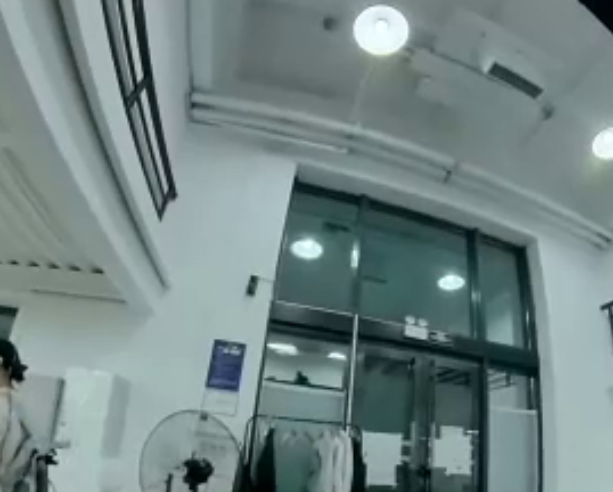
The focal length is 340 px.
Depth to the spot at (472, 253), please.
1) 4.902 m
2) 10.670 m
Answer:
1
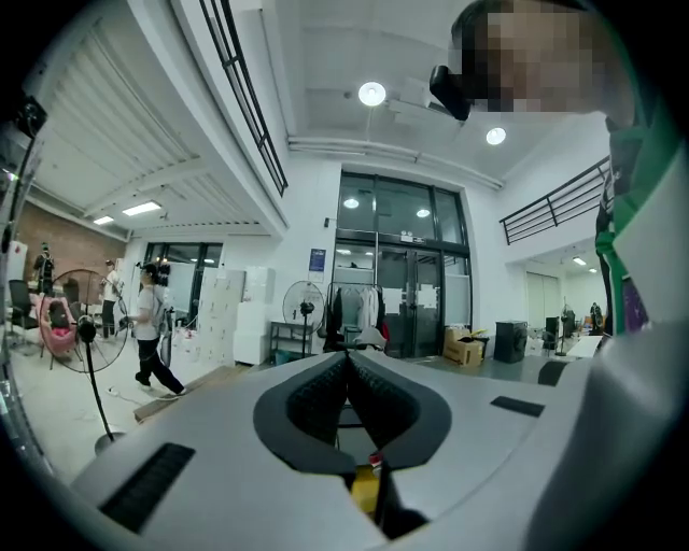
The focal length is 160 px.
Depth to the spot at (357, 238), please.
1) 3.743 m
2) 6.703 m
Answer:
1
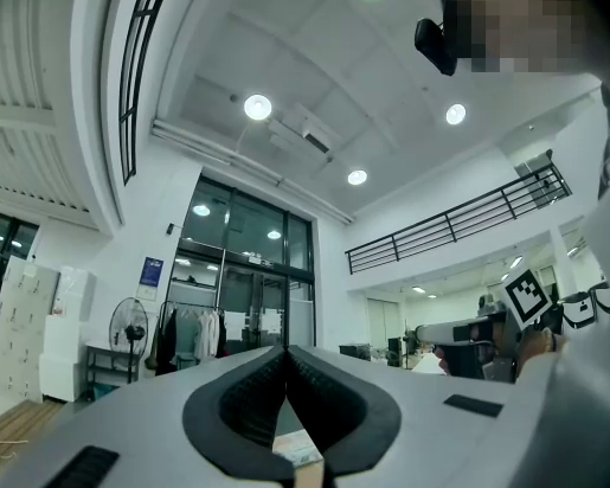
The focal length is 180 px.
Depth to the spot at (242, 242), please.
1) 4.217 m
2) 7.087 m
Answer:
1
